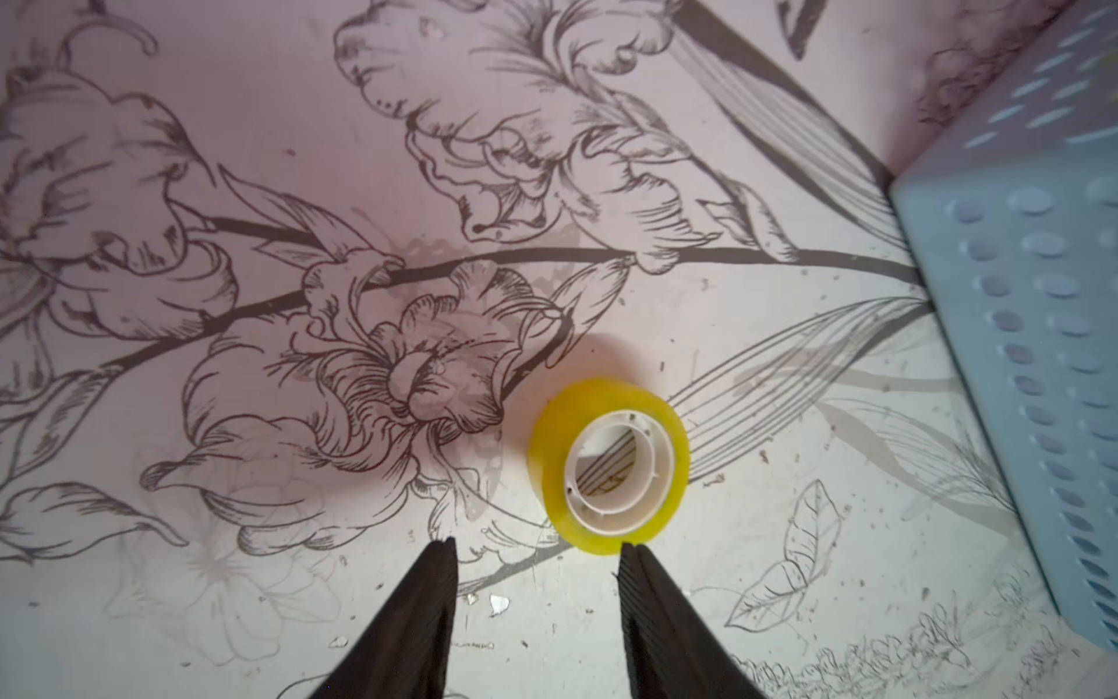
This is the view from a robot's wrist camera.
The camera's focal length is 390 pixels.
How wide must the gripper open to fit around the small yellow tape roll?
4.9 centimetres
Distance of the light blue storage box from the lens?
12.4 centimetres
